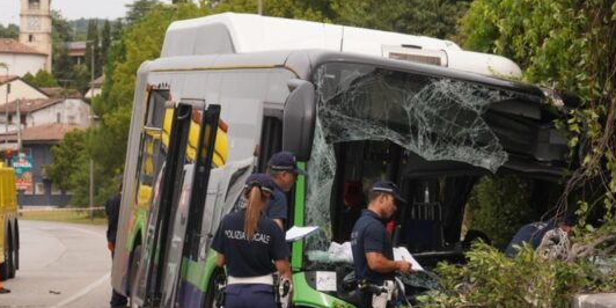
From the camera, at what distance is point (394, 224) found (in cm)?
1138

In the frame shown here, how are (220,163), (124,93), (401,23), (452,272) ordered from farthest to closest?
1. (124,93)
2. (401,23)
3. (220,163)
4. (452,272)

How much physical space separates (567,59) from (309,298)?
3283mm

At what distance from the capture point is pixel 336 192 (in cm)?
1090

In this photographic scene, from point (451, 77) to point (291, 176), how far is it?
1.73 m

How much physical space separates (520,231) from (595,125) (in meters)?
0.94

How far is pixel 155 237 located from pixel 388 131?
12.4ft

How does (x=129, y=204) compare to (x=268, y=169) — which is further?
(x=129, y=204)

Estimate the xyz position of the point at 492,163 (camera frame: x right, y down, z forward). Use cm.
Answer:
(136, 7, 1099)

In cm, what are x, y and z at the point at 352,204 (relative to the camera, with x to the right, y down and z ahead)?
(33, 37, 1102)

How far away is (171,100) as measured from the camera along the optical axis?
1432 cm

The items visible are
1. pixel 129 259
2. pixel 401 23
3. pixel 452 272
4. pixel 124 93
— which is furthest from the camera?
pixel 124 93

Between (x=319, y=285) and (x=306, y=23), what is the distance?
4.33 m

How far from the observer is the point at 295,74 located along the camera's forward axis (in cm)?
1060

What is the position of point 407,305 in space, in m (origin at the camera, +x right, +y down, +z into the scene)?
(0.65, 1.00, 9.84)

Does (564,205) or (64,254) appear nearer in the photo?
(564,205)

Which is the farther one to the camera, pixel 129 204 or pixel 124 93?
pixel 124 93

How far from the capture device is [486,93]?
11045 millimetres

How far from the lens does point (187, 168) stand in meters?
13.1

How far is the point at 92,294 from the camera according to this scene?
21.8m

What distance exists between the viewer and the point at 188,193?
507 inches

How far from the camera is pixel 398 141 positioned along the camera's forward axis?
10.7 m

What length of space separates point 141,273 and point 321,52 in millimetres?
4883
